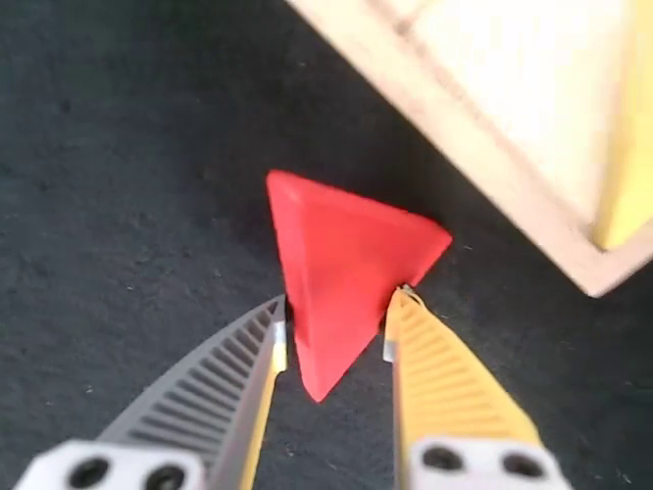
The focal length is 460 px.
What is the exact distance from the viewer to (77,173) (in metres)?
0.12

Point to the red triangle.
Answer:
[342,276]

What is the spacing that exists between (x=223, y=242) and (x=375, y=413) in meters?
0.08

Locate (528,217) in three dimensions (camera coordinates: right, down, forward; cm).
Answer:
(5.5, -0.5, 12.1)

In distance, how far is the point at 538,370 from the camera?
0.484 feet

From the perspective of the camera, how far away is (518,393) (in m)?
0.15

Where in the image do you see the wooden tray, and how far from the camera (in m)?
(491, 175), 0.116 m

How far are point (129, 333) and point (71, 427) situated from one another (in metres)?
0.05

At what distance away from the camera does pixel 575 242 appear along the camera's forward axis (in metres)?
0.12

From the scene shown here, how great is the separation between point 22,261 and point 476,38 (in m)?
0.13

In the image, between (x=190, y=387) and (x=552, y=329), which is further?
(x=552, y=329)

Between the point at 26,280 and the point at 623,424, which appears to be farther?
the point at 623,424

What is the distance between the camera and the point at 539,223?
121 millimetres

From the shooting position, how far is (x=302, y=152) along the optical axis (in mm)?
122

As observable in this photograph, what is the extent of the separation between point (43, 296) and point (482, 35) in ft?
0.45

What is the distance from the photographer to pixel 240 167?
0.397 ft

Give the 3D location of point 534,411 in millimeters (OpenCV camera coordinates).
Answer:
(73, 58, 155)

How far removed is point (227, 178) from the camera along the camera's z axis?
12.1cm

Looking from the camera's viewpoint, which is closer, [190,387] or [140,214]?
[190,387]
